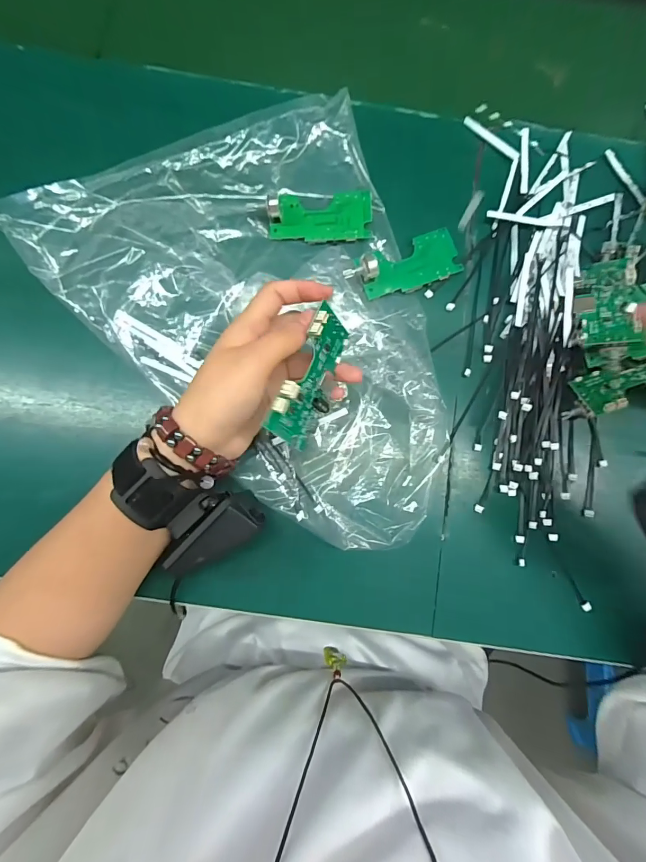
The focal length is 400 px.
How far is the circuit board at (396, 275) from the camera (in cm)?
32.0
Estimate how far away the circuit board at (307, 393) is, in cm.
24.2
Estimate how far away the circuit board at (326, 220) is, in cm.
32.3
